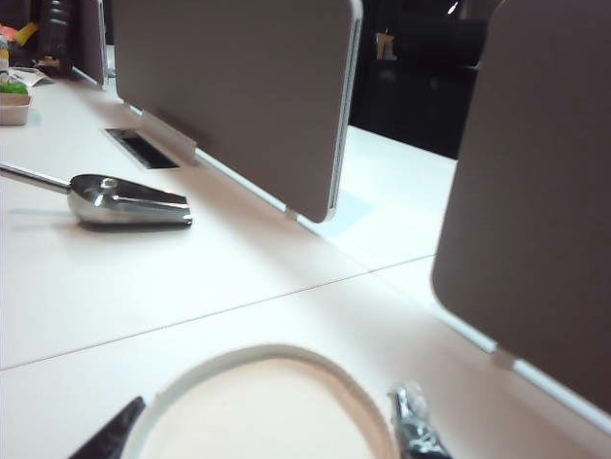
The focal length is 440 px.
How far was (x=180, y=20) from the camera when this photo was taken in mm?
941

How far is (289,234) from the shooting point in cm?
68.1

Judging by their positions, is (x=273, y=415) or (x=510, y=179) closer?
(x=273, y=415)

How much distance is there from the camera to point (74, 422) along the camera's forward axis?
330 mm

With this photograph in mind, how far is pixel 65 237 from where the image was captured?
0.59 meters

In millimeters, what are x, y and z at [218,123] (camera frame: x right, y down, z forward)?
(-175, -211, 887)

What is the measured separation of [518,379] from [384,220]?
0.40 metres

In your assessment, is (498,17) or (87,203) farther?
(87,203)

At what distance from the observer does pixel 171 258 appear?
0.57 meters

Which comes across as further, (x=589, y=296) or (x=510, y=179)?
(x=510, y=179)

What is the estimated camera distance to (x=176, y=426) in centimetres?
8.8

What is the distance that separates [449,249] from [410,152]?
920mm

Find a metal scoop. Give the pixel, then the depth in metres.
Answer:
(124, 201), 0.629 metres

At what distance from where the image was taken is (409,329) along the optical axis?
488 mm

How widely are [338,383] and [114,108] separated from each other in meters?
1.53

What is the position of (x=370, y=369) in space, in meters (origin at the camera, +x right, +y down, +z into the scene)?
(0.062, 0.132, 0.419)

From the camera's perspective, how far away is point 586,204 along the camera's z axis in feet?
1.16

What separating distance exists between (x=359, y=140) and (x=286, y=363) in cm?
135.8
